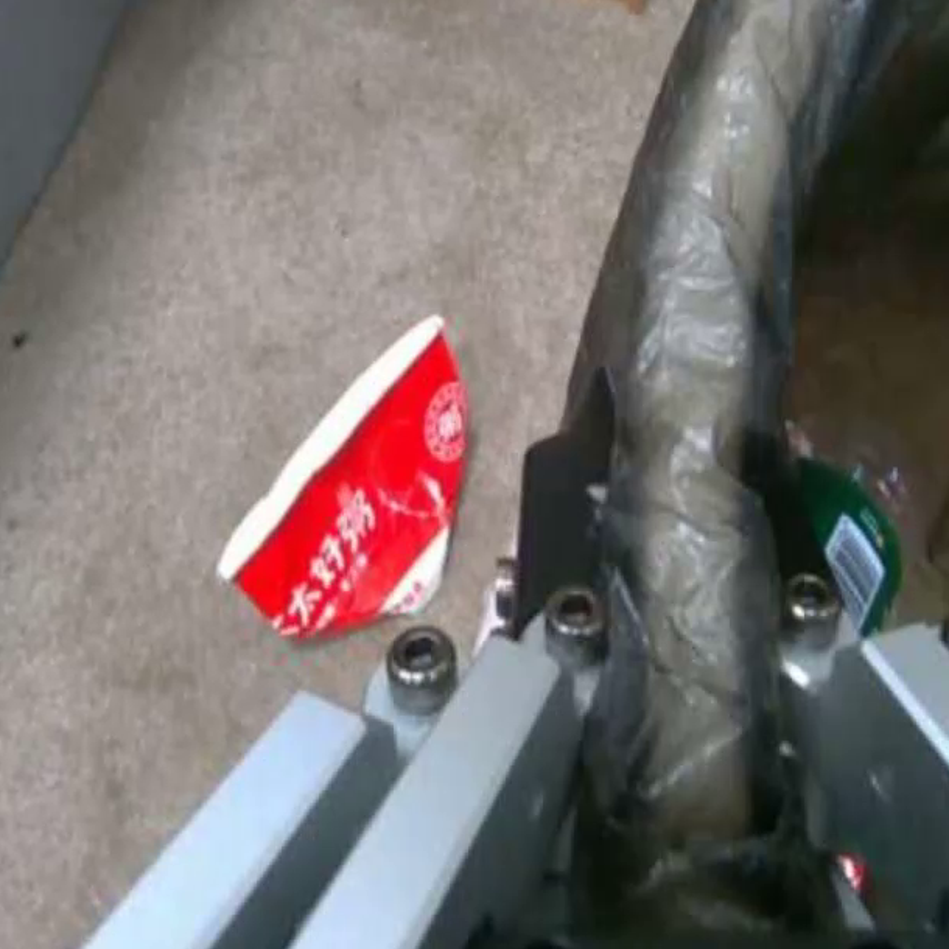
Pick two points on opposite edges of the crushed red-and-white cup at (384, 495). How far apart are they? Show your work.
Actual span ~ 10.0 cm
Edges: (310, 436), (447, 546)
Span in pixels = sqrt((447 - 310)**2 + (546 - 436)**2) = 176 px
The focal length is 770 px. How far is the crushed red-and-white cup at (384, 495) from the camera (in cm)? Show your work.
Depth = focal length * actual span / span in pixels = 770 * 10.0 / 176 = 43.8 cm
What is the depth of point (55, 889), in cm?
38.4
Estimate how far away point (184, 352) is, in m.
0.54
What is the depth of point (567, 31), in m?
0.76
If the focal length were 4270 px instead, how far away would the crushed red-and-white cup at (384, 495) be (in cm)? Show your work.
Depth = focal length * actual span / span in pixels = 4270 * 10.0 / 176 = 242.6 cm
